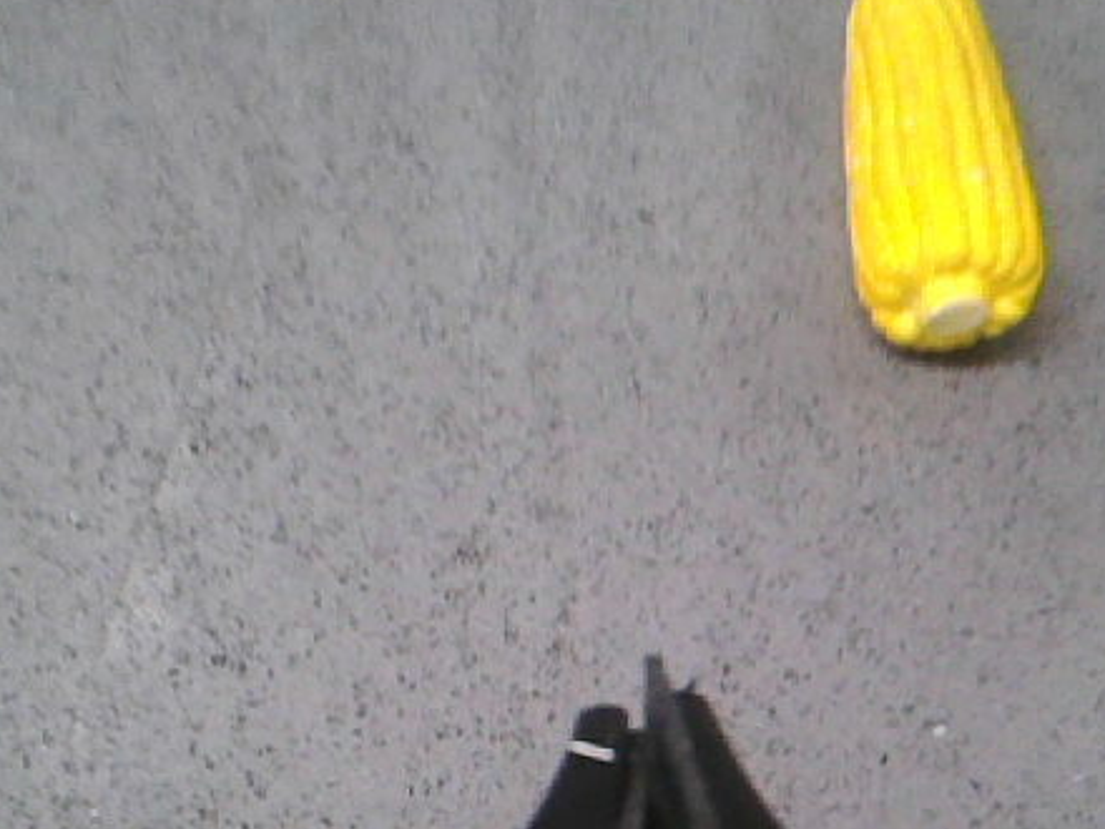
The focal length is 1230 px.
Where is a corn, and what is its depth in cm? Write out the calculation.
Position in the image: (945, 222)
Endpoints: (846, 148), (1016, 129)
Size in the image = √((1016 - 846)² + (148 - 129)²) = 171 px
Real size ≈ 4.7 cm
Depth = focal length · real size / size in the image = 1230 · 4.7 / 171 = 33.8 cm
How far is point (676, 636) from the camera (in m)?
0.30
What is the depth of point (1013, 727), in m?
0.29
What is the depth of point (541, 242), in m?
0.38
